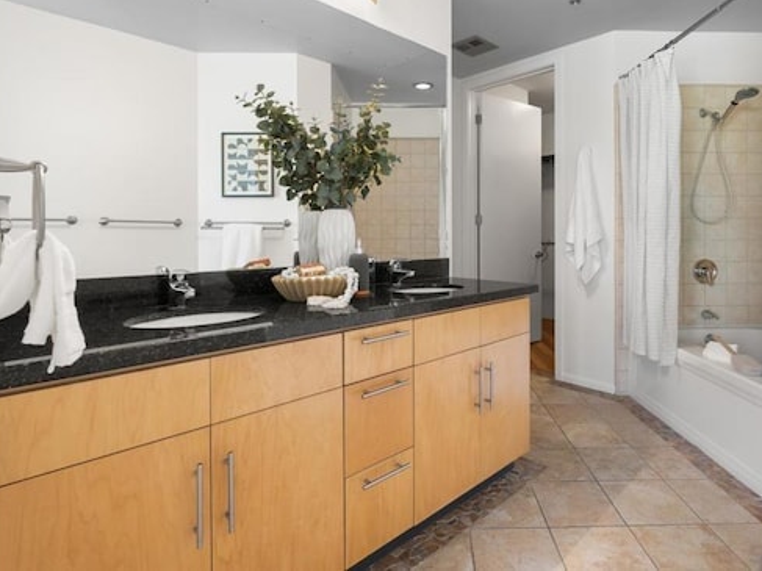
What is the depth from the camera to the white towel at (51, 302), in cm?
74.7
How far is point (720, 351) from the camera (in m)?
2.512
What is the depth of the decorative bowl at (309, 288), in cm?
157.9
